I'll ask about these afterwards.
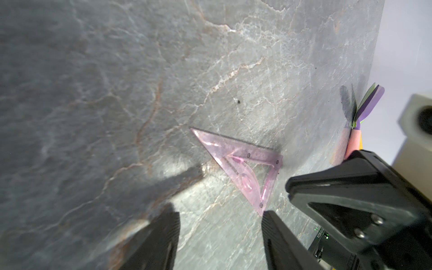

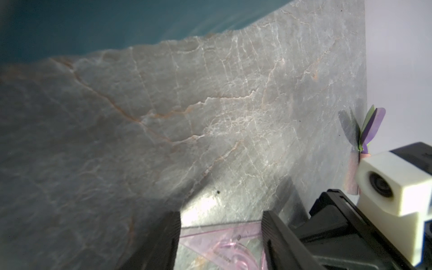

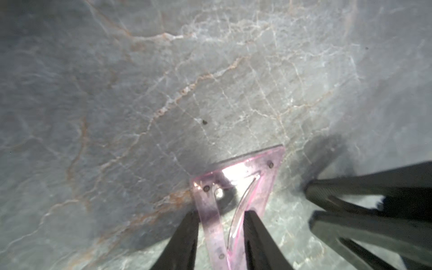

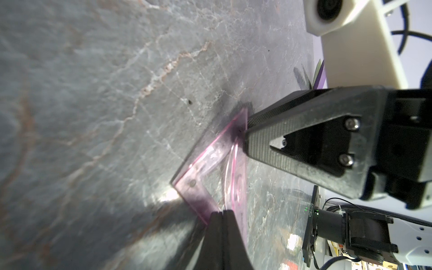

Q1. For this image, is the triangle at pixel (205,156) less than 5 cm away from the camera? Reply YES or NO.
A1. NO

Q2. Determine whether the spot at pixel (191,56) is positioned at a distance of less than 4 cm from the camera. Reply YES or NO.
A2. NO

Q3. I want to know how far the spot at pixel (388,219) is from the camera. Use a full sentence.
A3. From the viewpoint of this photo, the spot at pixel (388,219) is 29.3 cm away.

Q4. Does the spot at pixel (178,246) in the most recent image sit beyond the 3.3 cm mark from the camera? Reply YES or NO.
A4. YES

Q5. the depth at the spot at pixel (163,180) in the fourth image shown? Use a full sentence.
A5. Seen from the camera, the spot at pixel (163,180) in the fourth image shown lies at a depth of 7.4 cm.

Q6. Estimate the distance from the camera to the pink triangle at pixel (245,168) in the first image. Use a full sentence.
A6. Along the camera's viewing axis, the pink triangle at pixel (245,168) in the first image is 13.5 cm out.

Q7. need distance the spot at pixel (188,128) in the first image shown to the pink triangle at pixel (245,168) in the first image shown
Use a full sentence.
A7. The real-world distance between the spot at pixel (188,128) in the first image shown and the pink triangle at pixel (245,168) in the first image shown is approximately 6.9 cm.

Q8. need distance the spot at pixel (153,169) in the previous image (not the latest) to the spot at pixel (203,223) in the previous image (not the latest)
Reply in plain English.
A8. Straight-line distance, the spot at pixel (153,169) in the previous image (not the latest) to the spot at pixel (203,223) in the previous image (not the latest): 4.9 cm.

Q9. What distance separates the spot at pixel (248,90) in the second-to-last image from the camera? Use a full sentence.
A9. Measured from the camera, the spot at pixel (248,90) in the second-to-last image is 9.4 cm away.

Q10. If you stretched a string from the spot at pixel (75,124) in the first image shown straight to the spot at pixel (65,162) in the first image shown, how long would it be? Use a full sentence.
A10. Between the spot at pixel (75,124) in the first image shown and the spot at pixel (65,162) in the first image shown, the distance is 1.5 cm.

